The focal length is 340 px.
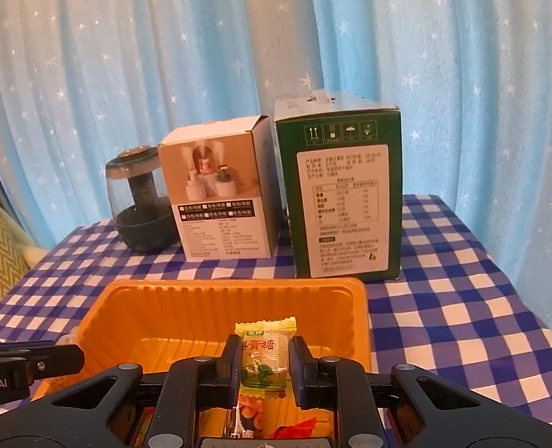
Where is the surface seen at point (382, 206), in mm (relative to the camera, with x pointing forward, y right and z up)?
(363, 116, 21)

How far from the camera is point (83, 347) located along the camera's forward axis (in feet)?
0.919

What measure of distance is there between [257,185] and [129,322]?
0.234m

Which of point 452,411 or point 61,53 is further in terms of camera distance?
point 61,53

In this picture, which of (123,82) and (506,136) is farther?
(123,82)

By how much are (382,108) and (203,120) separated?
0.524 meters

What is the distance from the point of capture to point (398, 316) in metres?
0.345

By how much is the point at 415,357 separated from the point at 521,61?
1.891 ft

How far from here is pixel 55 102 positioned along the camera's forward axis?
2.721 feet

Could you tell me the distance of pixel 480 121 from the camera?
58.6 cm

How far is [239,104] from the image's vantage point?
76.9 centimetres

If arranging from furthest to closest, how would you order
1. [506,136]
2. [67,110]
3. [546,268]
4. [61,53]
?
[67,110] > [61,53] > [546,268] > [506,136]

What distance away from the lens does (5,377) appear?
3.87 inches

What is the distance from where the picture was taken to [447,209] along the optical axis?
558mm

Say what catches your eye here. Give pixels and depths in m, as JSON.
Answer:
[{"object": "tray", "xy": [360, 312], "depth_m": 0.269}, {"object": "yellow candy", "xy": [265, 353], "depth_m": 0.129}]

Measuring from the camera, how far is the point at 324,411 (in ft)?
0.841

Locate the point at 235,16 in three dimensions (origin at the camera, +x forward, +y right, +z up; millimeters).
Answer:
(666, -87, 473)

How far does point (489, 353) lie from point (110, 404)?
1.111 ft
